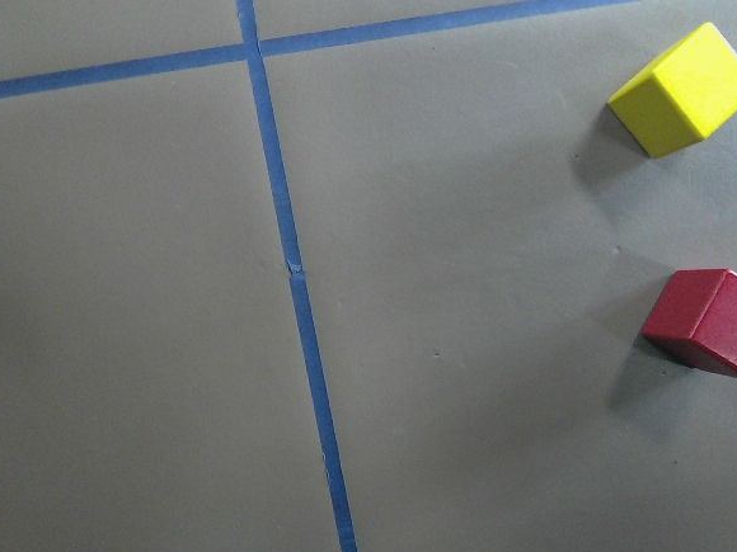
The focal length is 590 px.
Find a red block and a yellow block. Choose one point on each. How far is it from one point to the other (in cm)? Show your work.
Red block: at (704, 317), depth ≈ 34.2 cm
Yellow block: at (693, 88), depth ≈ 33.2 cm
Gap in the image plane ≈ 13.0 cm
Depth gap = 34.2 − 33.2 = 1.0 cm
Straight-line distance = √(gap in the image plane² + depth gap²) = √(13.0² + 1.0²) = 13.0 cm
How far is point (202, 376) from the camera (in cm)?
36.2
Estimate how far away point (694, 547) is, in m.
0.394
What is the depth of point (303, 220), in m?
0.365
